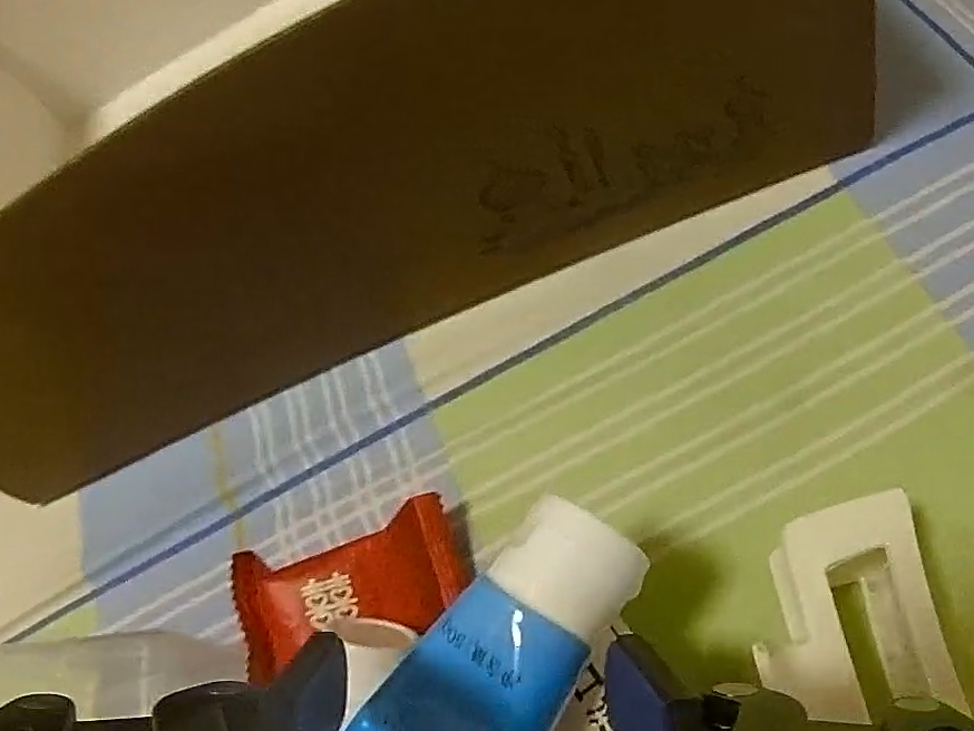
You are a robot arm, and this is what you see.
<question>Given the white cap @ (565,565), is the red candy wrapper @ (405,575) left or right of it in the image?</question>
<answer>Left</answer>
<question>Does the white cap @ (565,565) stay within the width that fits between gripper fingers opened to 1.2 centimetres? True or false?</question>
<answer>False</answer>
